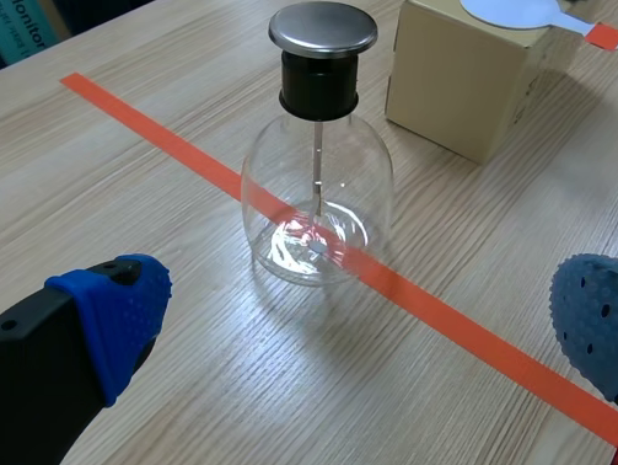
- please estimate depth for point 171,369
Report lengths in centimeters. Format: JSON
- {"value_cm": 27.9}
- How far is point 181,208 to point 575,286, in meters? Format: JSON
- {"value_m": 0.302}
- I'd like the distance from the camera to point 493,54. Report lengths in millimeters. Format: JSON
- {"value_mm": 325}
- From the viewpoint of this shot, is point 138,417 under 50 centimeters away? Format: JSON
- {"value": true}
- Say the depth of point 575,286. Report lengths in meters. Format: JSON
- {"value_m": 0.099}
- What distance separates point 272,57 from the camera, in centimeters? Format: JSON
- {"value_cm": 48.6}
